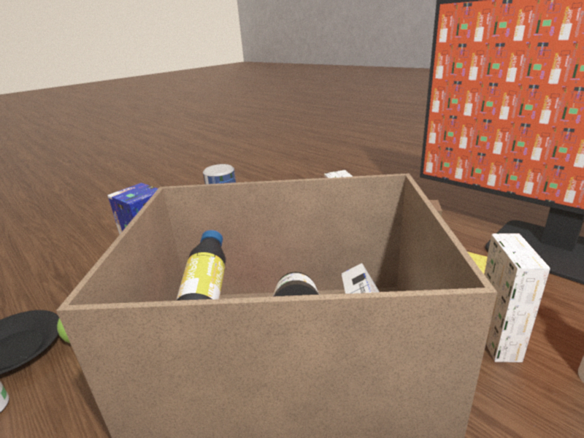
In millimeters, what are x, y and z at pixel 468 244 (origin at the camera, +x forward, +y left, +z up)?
(815, -375, -55)

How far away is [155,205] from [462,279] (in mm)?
433

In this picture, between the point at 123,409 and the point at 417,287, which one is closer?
the point at 123,409

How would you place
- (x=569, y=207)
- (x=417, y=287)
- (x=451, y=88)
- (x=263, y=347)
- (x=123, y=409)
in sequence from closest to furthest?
(x=263, y=347) → (x=123, y=409) → (x=417, y=287) → (x=569, y=207) → (x=451, y=88)

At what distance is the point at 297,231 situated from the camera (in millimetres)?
647

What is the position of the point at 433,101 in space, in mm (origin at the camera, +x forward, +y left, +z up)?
(827, -306, 253)

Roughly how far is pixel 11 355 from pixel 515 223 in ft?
3.288

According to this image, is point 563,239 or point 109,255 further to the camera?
point 563,239

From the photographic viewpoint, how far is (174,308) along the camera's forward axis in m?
0.351

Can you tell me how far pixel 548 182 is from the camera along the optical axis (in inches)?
28.66

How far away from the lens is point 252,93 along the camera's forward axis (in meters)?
2.809

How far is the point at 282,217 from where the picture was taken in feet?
2.087

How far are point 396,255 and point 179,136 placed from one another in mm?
1413

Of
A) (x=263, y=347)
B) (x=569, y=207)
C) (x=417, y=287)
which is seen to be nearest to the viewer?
(x=263, y=347)

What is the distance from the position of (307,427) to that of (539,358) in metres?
0.353

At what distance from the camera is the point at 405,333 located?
0.362m

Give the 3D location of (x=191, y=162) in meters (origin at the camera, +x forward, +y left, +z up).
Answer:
(1.442, 0.378, 0.213)

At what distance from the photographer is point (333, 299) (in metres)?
0.344

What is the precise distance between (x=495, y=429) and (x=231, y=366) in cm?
32.5

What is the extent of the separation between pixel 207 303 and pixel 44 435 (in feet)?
1.093

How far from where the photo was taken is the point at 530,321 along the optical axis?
19.81 inches

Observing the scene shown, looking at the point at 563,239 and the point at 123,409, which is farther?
the point at 563,239

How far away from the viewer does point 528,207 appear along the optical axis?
94.9 centimetres
